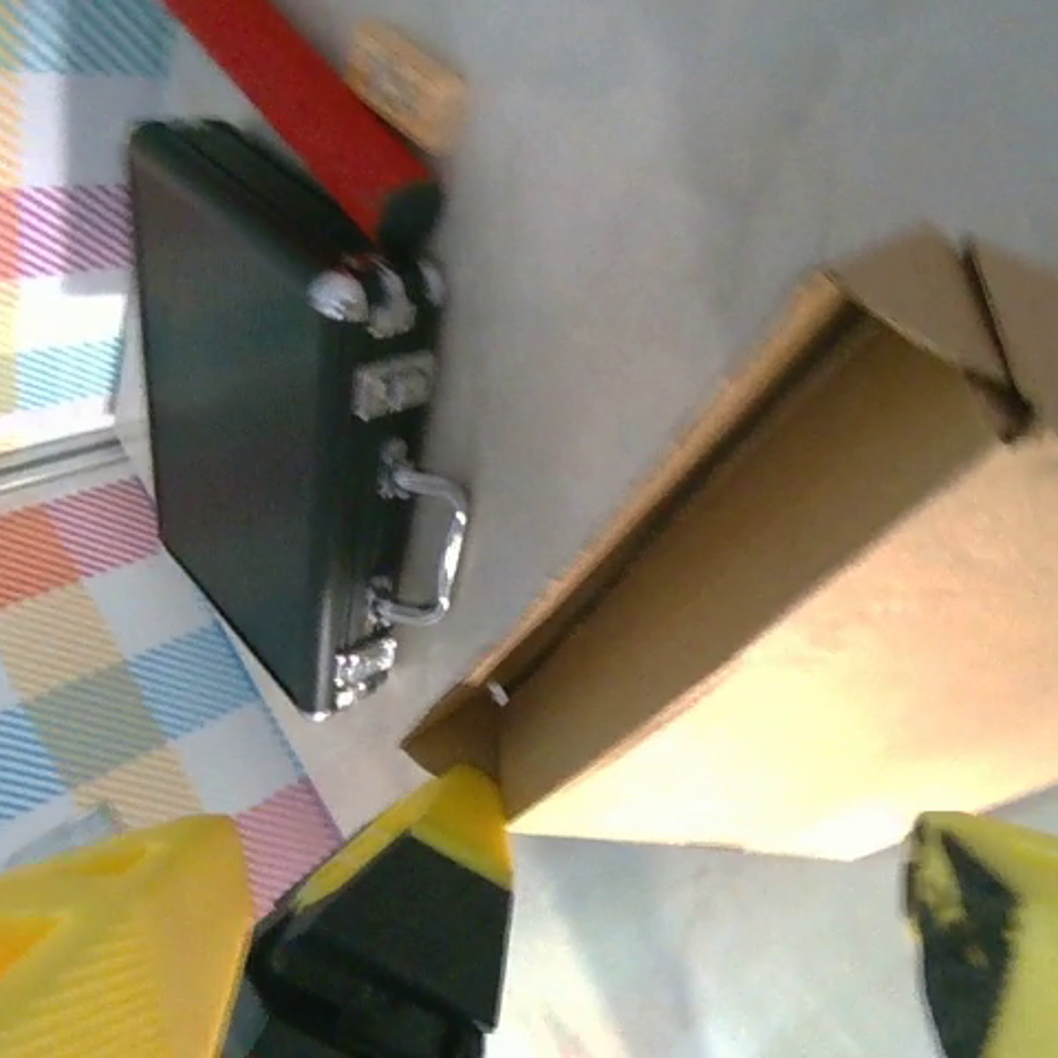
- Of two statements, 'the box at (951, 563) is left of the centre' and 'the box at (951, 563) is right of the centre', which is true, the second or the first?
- The second.
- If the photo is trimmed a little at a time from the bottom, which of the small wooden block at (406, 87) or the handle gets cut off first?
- The handle.
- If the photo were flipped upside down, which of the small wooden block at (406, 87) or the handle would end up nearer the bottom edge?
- The small wooden block.
